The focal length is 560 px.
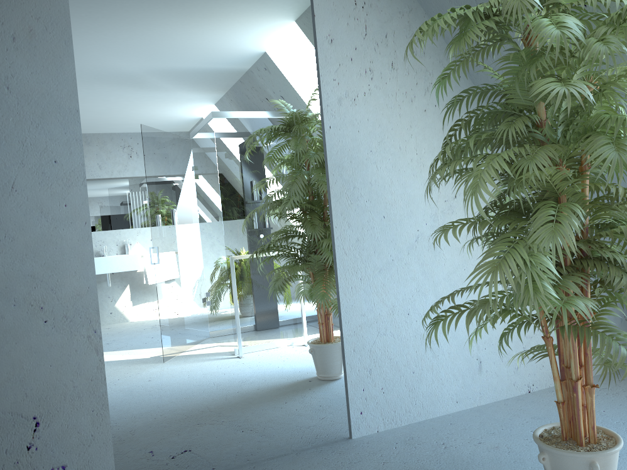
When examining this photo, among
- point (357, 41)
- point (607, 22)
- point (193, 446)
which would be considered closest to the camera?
point (607, 22)

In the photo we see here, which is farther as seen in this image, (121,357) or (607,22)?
(121,357)

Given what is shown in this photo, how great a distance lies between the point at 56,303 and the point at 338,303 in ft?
4.15

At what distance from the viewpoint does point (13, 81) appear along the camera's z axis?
86.7 inches

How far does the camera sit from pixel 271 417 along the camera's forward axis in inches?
103

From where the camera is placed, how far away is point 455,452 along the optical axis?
249cm

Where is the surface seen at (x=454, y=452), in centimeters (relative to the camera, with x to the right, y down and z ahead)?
(63, 97, 249)

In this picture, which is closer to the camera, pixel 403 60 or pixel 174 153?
pixel 174 153

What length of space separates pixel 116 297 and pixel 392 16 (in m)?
1.93

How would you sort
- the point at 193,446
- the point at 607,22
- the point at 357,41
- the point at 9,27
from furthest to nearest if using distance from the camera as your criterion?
1. the point at 357,41
2. the point at 193,446
3. the point at 9,27
4. the point at 607,22

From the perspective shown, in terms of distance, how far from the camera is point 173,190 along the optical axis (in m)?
2.45

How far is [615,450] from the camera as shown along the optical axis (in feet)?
5.92

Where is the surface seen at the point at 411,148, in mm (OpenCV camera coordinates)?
(510, -451, 2909)

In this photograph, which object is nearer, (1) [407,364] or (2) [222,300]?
(2) [222,300]

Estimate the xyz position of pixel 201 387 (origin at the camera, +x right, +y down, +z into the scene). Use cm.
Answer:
(-50, 68, 249)

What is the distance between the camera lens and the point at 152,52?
2425 mm

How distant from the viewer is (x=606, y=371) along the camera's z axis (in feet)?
6.92

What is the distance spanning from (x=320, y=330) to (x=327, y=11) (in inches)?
61.4

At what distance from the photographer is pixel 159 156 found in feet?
7.97

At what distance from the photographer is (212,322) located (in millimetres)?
2509

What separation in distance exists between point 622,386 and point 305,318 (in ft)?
6.25

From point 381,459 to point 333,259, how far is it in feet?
3.09

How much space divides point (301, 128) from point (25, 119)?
1.18 meters
